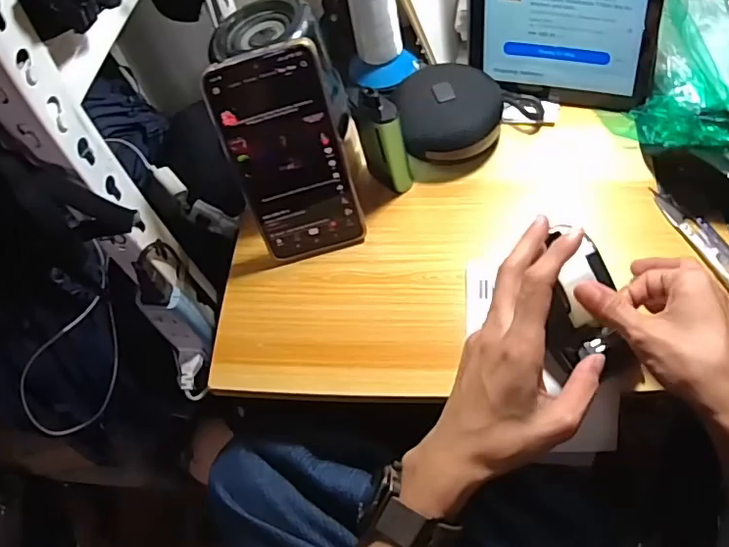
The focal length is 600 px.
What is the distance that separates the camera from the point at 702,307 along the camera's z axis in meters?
0.286

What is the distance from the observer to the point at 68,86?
1.059 ft

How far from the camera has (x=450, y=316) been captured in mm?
419

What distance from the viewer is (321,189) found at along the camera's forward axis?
1.406 ft

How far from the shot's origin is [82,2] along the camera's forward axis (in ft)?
0.951

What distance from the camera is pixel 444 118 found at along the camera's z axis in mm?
457

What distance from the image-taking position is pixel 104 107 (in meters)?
0.634

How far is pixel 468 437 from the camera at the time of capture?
0.302 meters

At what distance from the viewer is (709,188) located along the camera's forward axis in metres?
0.411
